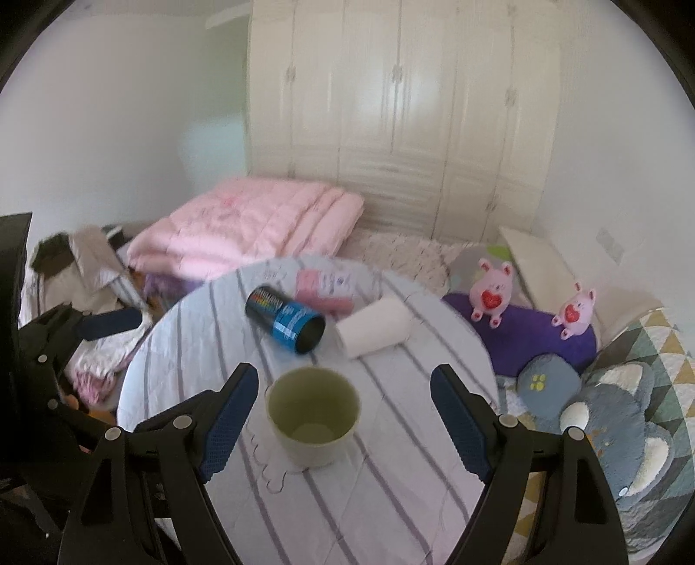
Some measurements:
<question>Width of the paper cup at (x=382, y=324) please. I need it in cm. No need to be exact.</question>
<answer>Roughly 6 cm.</answer>
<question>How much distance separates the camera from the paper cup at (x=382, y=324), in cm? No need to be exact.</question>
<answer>Roughly 35 cm.</answer>
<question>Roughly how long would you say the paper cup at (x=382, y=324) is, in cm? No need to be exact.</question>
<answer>I'd put the paper cup at (x=382, y=324) at 10 cm.</answer>
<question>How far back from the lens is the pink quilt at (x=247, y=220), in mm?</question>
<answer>That's 1108 mm.</answer>
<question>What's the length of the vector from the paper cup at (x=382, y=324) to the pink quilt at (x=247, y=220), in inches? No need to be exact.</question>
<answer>Roughly 38 in in a straight line.</answer>
